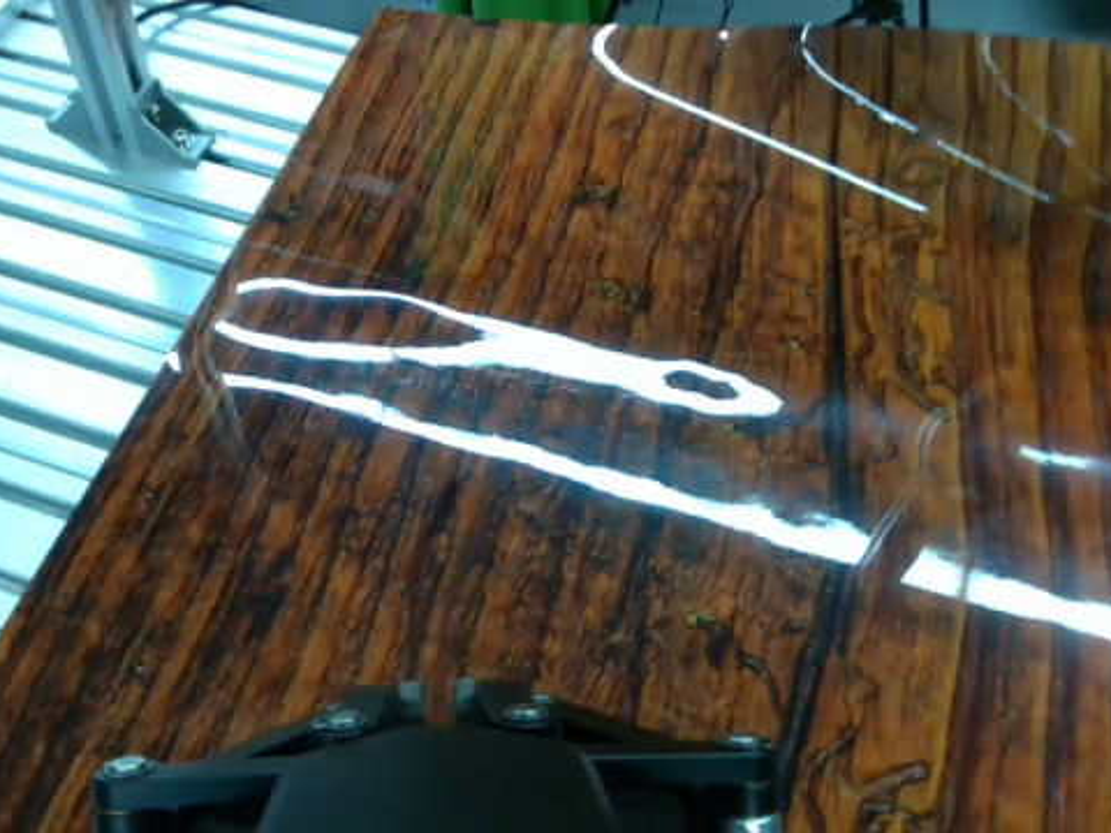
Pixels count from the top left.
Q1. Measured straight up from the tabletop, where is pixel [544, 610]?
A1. Relative to the tabletop, the height of pixel [544, 610] is 0.000 metres.

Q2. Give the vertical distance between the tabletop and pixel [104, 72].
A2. Measured up from the tabletop, pixel [104, 72] is at 0.045 metres.

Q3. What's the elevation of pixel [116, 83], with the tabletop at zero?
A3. Relative to the tabletop, the height of pixel [116, 83] is 0.037 metres.

